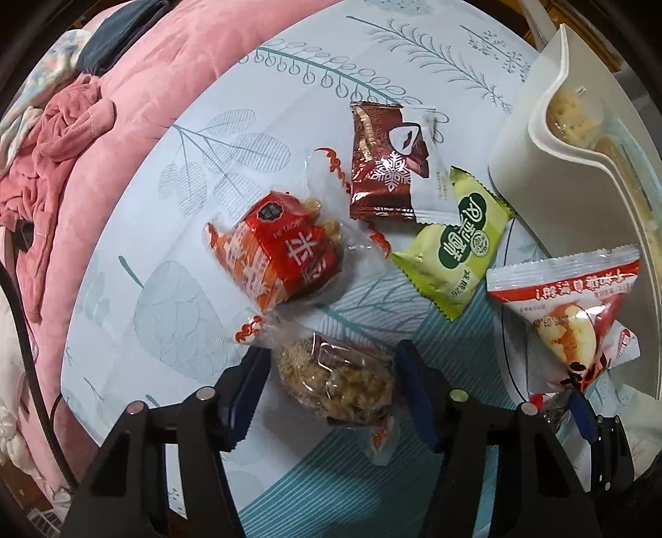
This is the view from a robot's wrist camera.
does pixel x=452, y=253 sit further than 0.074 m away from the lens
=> Yes.
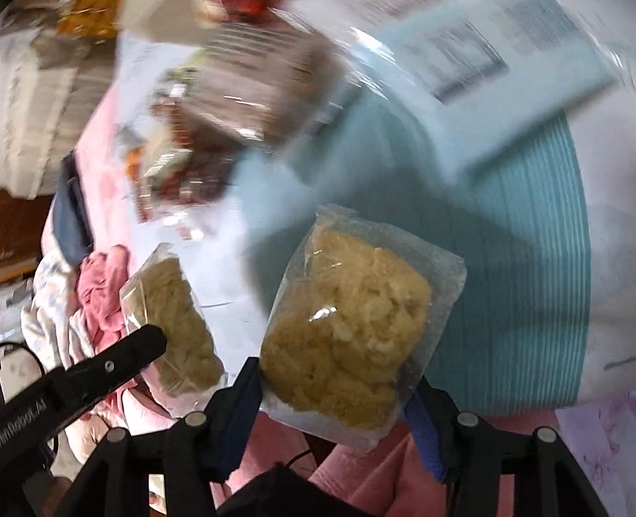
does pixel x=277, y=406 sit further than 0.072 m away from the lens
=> Yes.
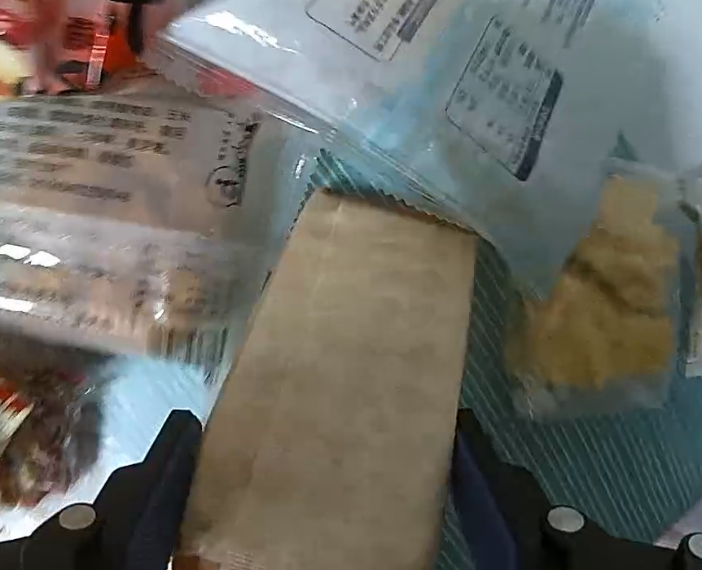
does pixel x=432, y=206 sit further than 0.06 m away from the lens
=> Yes.
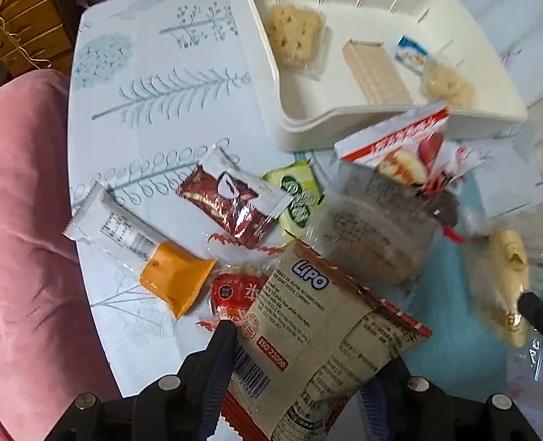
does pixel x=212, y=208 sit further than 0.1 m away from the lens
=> Yes.
